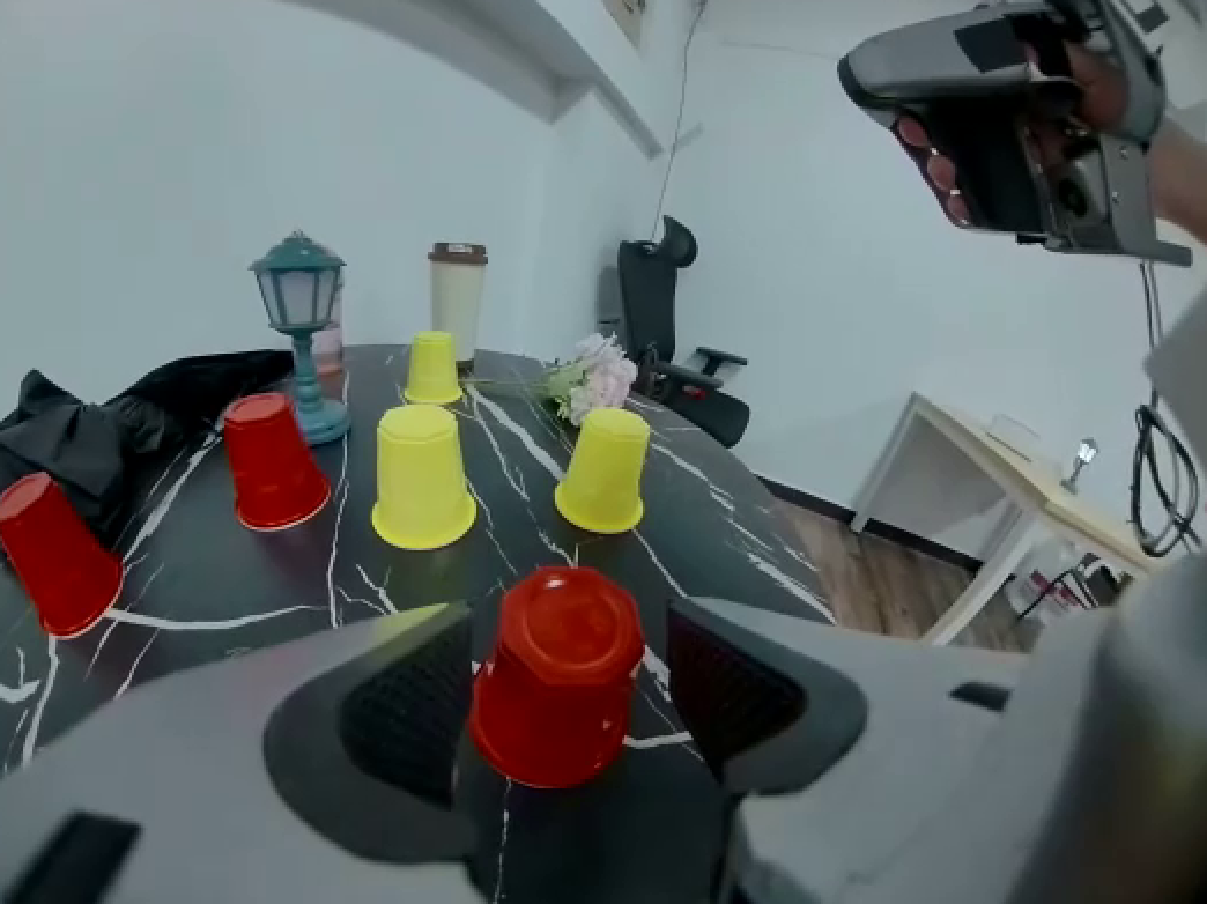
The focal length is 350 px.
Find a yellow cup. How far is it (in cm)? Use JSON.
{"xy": [426, 505], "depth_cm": 20.8}
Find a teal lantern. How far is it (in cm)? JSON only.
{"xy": [297, 276], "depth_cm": 22.7}
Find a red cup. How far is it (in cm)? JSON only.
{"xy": [569, 710], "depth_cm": 7.9}
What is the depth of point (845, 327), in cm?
123.8
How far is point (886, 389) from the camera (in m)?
1.23
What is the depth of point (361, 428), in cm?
33.1
